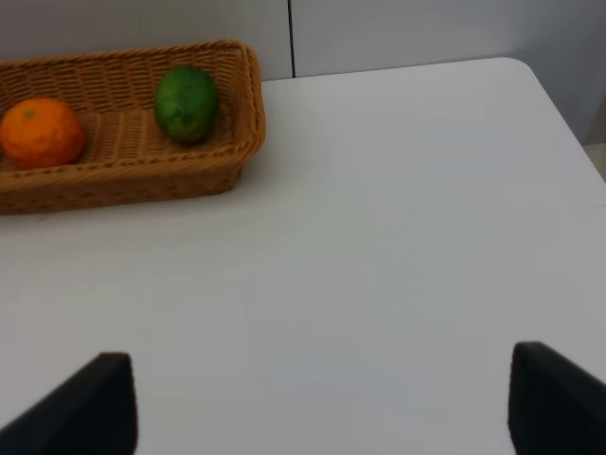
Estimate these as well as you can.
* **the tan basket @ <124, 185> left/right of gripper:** Left
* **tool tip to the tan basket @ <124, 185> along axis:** 35 cm
